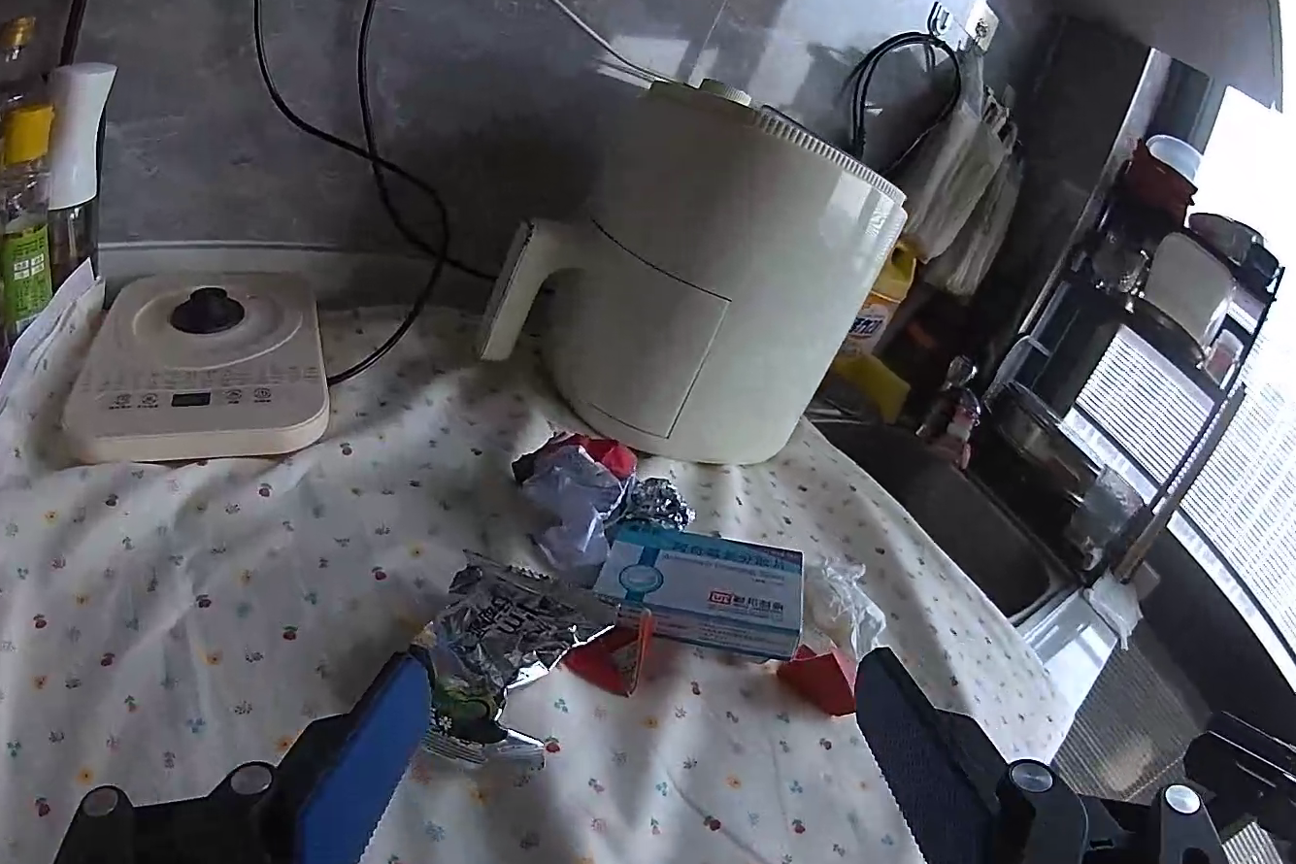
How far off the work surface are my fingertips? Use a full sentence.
The fingertips are 0.121 metres off the work surface.

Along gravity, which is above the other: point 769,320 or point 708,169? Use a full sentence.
Of point 769,320 and point 708,169, point 708,169 is higher.

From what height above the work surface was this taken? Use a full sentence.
The lens's height over the work surface is 0.220 metres.

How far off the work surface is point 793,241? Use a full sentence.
Relative to the work surface, the height of point 793,241 is 0.181 metres.

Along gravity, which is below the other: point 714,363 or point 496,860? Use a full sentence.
Of point 714,363 and point 496,860, point 496,860 is lower.

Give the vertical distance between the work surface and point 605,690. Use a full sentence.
Relative to the work surface, the height of point 605,690 is 0.000 metres.

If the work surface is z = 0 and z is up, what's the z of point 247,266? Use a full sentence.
Point 247,266 is 0.028 metres above the work surface.

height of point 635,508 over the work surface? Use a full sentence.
Point 635,508 is 0.027 metres above the work surface.

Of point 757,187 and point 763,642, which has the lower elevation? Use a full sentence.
Of point 757,187 and point 763,642, point 763,642 is lower.

